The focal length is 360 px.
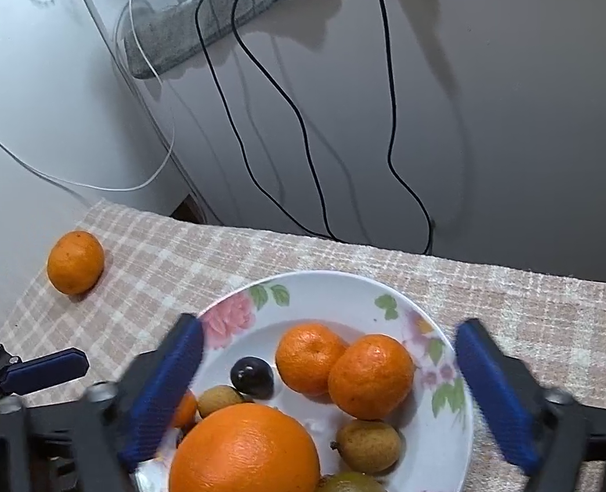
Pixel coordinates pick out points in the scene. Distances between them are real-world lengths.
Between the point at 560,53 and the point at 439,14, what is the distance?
112 millimetres

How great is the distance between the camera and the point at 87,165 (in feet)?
1.590

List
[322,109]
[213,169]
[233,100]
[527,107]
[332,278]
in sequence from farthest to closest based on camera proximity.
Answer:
[213,169], [233,100], [322,109], [527,107], [332,278]

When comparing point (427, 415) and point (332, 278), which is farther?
point (332, 278)

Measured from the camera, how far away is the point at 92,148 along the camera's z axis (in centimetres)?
48.6

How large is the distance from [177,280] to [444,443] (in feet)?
0.822

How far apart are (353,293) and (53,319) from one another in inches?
13.94

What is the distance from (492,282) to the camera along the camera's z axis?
19.7 centimetres

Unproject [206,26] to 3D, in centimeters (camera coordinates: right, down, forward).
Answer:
(-11.9, -25.8, 35.6)

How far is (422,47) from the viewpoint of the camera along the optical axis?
0.276 metres

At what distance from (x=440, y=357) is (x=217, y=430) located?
0.334 ft

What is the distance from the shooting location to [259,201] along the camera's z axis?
0.597m

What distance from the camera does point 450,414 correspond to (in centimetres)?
13.0

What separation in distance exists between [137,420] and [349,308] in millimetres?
140

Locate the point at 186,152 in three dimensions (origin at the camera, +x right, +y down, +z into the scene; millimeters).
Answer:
(-207, -162, 591)

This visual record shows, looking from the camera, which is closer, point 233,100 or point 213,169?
point 233,100

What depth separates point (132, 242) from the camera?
37.2 cm

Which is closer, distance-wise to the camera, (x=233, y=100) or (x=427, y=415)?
(x=427, y=415)

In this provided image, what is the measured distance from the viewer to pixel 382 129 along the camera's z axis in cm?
37.3

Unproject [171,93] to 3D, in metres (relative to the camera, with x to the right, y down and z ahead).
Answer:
(-0.207, -0.231, 0.489)

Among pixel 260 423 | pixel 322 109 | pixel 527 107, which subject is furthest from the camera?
pixel 322 109

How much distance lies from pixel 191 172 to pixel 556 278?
0.598 m

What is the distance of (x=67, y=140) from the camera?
1.460ft
